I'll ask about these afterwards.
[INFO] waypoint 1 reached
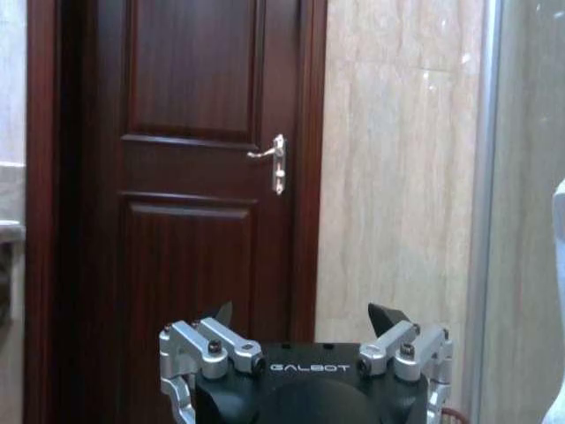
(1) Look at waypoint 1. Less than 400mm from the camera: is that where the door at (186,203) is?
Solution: nope
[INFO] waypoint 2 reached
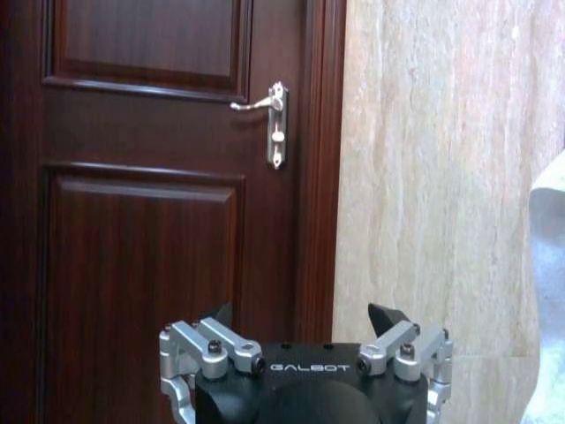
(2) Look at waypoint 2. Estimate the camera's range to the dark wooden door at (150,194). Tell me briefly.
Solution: Somewhere near 647mm.
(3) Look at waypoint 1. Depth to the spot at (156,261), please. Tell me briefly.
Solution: Depth: 928mm.
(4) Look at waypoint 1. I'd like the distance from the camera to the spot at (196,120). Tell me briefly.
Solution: The depth is 933mm.
